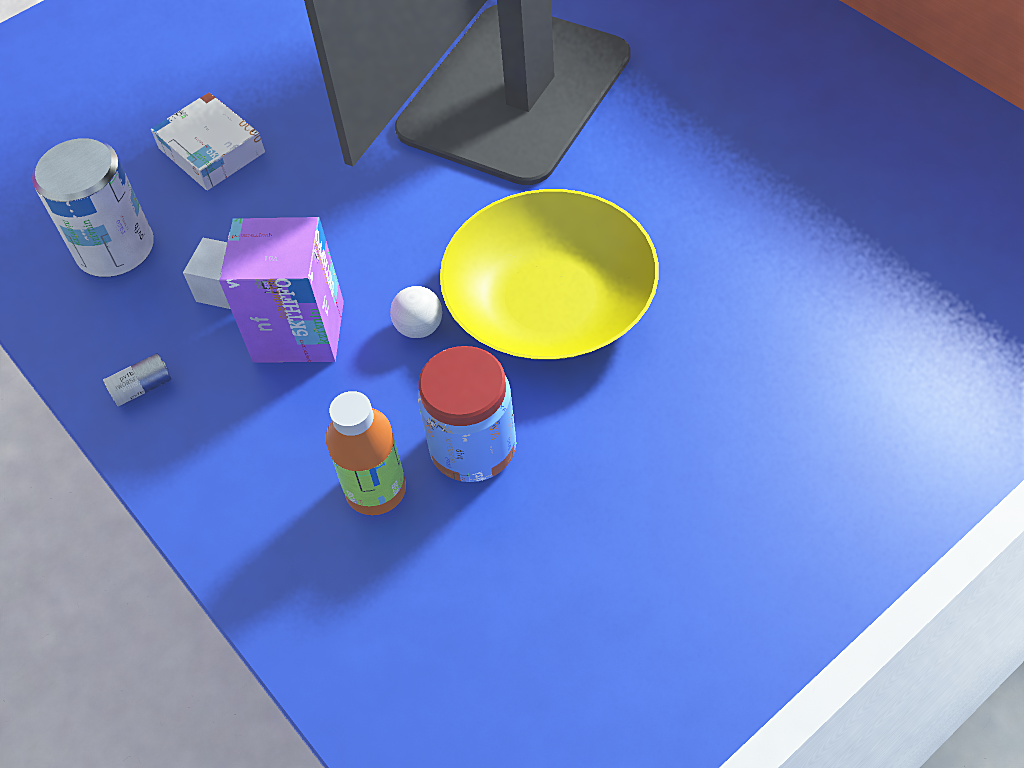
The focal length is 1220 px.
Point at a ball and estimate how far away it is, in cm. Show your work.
Location: (416, 312)
Edges: (390, 312), (441, 312)
Apparent size = 441 − 390 = 51 px
Actual size ≈ 4.3 cm
Distance from the camera = focal length × actual size ÷ apparent size = 1220 × 4.3 ÷ 51 = 102.9 cm
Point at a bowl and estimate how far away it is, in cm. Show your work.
Location: (549, 274)
Edges: (440, 274), (658, 274)
Apparent size = 658 − 440 = 218 px
Actual size ≈ 18.6 cm
Distance from the camera = focal length × actual size ÷ apparent size = 1220 × 18.6 ÷ 218 = 104.1 cm
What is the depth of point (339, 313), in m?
1.07
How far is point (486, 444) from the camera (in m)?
0.93
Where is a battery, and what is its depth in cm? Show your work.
Location: (137, 379)
Edges: (110, 393), (165, 365)
Apparent size = √((165 − 110)² + (393 − 365)²) = 62 px
Actual size ≈ 5.0 cm
Distance from the camera = focal length × actual size ÷ apparent size = 1220 × 5.0 ÷ 62 = 98.4 cm
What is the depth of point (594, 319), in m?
1.05
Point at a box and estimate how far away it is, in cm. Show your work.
Location: (208, 140)
Edges: (175, 162), (241, 118)
Apparent size = √((241 − 175)² + (162 − 118)²) = 79 px
Actual size ≈ 7.6 cm
Distance from the camera = focal length × actual size ÷ apparent size = 1220 × 7.6 ÷ 79 = 117.4 cm
